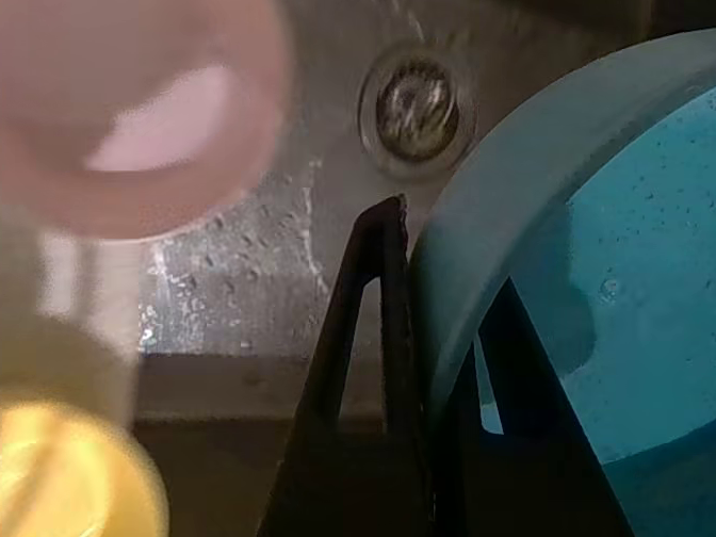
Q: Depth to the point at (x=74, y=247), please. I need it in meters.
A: Roughly 0.290 m.
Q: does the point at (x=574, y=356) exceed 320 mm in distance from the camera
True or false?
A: False
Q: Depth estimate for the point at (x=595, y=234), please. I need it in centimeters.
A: Its depth is about 15.3 cm.
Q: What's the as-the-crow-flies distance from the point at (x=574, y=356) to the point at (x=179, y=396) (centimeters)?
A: approx 41.7 cm
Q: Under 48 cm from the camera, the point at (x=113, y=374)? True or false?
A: True
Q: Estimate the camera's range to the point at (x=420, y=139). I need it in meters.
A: Close to 0.603 m.
